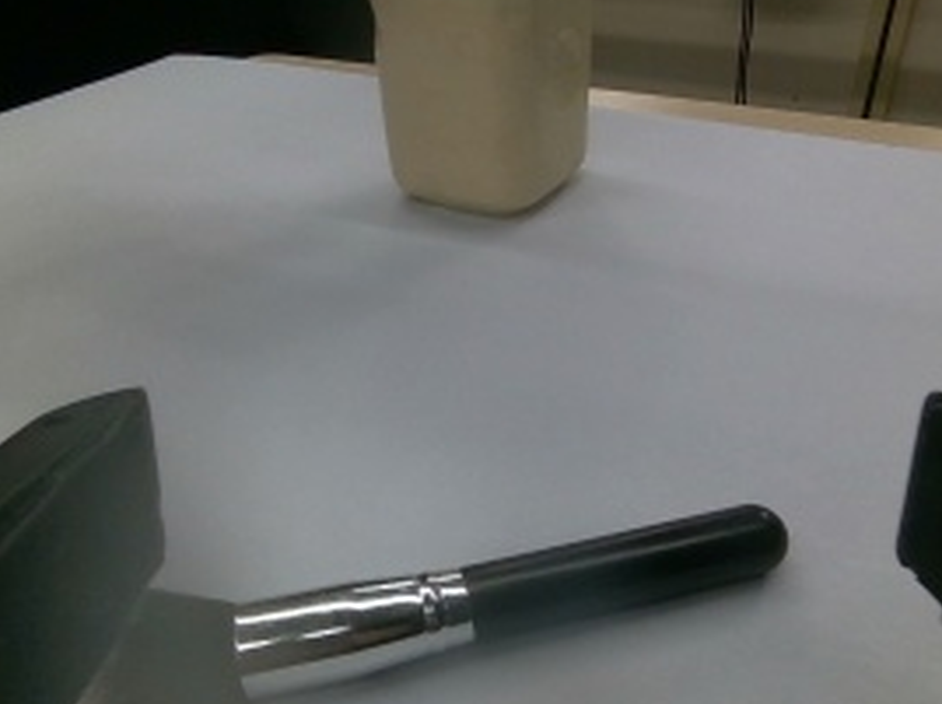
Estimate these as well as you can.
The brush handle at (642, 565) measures 16 mm across.
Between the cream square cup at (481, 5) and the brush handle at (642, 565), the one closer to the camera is the brush handle.
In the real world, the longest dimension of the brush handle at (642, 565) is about 78 mm.
